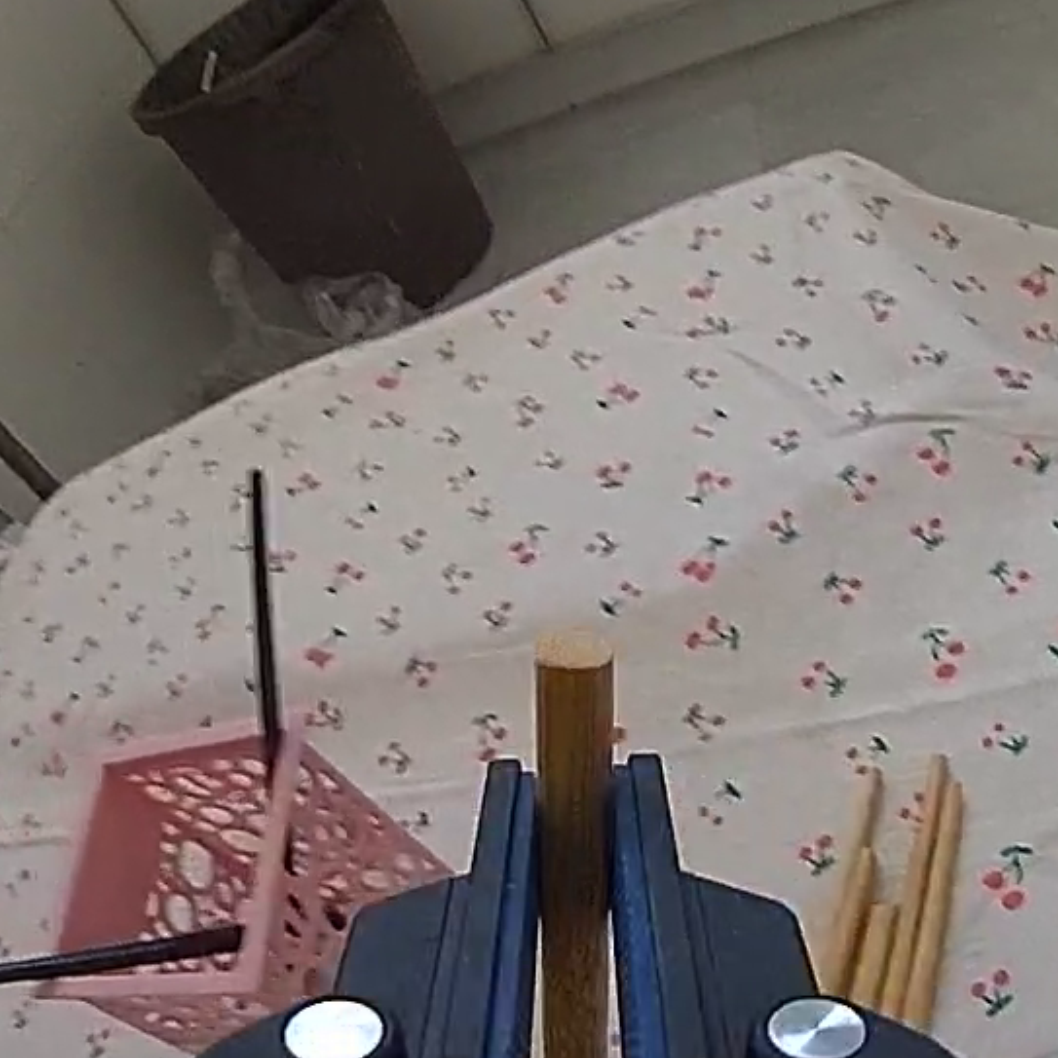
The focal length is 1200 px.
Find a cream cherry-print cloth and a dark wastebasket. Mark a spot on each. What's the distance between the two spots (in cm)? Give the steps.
Cream cherry-print cloth: pixel (840, 437), depth ~ 40.7 cm
Dark wastebasket: pixel (299, 112), depth ~ 94.2 cm
Offset in the image plane ~ 44.1 cm
Depth offset = 94.2 - 40.7 = 53.5 cm
Distance = sqrt(offset in the image plane**2 + depth offset**2) = sqrt(44.1**2 + 53.5**2) = 69.3 cm
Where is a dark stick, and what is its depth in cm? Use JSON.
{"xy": [113, 955], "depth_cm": 28.2}
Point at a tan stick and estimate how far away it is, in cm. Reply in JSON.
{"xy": [579, 920], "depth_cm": 11.5}
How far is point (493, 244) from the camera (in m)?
1.152
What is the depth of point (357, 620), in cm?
45.1
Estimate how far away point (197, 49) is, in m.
1.082
